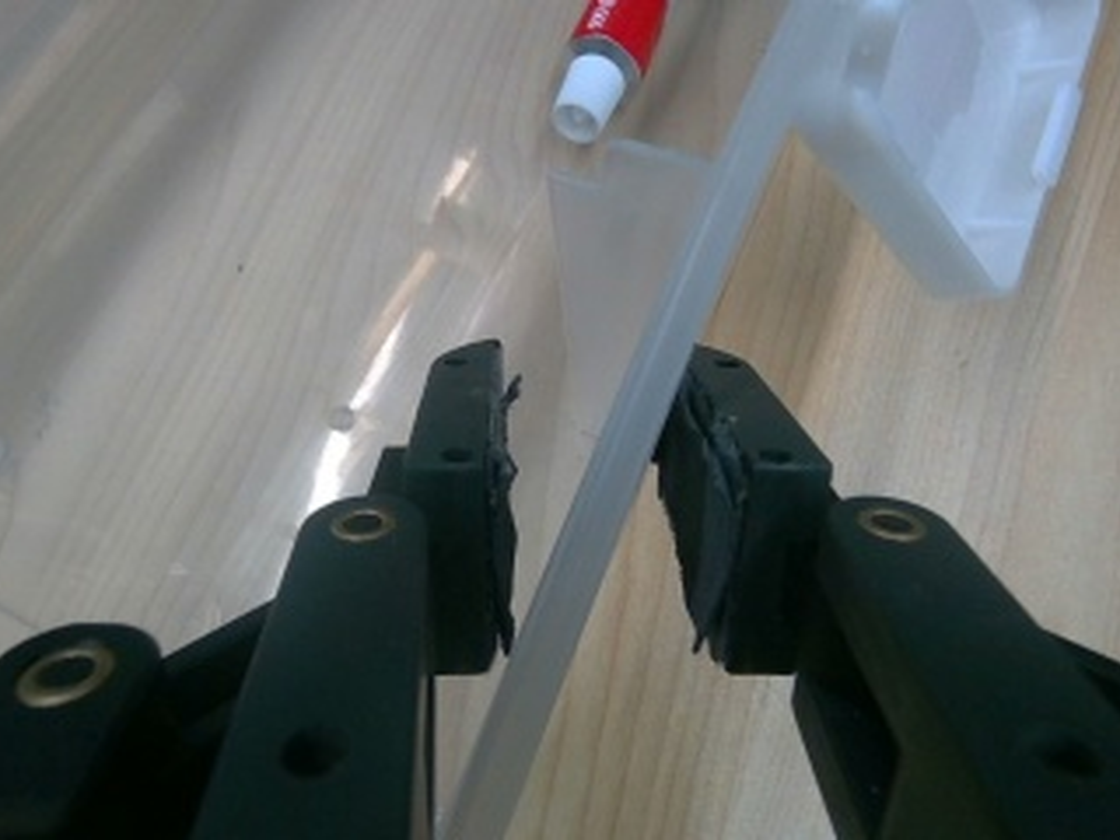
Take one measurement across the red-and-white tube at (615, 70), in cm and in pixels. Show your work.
Actual span ≈ 1.7 cm
Endpoints: (576, 57), (639, 78)
Apparent span = √((639 − 576)² + (78 − 57)²) = 66 px
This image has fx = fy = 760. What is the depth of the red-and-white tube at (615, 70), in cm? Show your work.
Distance from the camera = focal length × actual span / apparent span = 760 × 1.7 / 66 = 19.6 cm
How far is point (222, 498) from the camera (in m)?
0.18
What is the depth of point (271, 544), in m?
0.17
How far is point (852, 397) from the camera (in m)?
0.17
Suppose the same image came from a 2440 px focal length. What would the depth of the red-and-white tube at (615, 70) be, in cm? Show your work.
Distance from the camera = focal length × actual span / apparent span = 2440 × 1.7 / 66 = 62.8 cm
